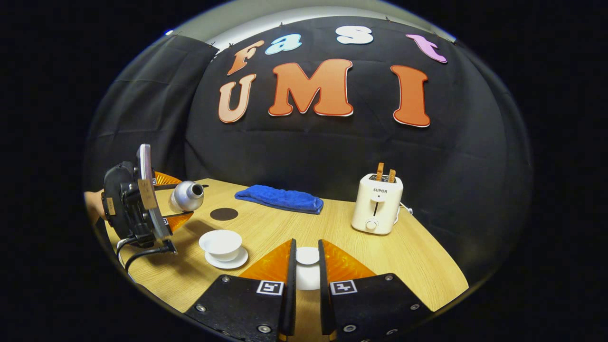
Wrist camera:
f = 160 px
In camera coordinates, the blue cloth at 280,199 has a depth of 0.58 metres.
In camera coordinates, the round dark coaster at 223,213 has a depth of 0.46 metres.
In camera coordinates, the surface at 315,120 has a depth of 0.57 metres.
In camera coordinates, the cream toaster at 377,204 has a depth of 0.35 metres.
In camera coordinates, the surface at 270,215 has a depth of 0.49 metres.
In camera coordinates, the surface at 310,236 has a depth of 0.38 metres.
